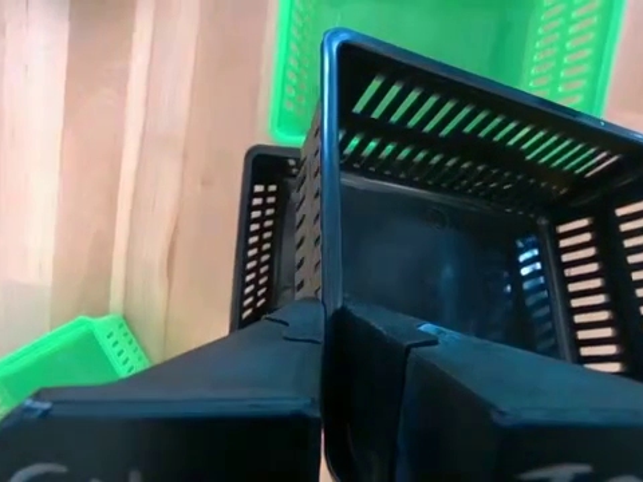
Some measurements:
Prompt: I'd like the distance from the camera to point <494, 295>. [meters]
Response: 0.212 m, roughly.

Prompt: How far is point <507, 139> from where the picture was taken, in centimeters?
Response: Roughly 19.1 cm from the viewpoint.

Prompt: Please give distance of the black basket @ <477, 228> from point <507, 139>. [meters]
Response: It comes to 0.047 m.

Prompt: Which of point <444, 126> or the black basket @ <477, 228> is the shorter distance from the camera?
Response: It's point <444, 126>.

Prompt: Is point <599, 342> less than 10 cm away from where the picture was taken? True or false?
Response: false

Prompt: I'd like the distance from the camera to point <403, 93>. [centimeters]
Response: Estimated at 16.3 cm.

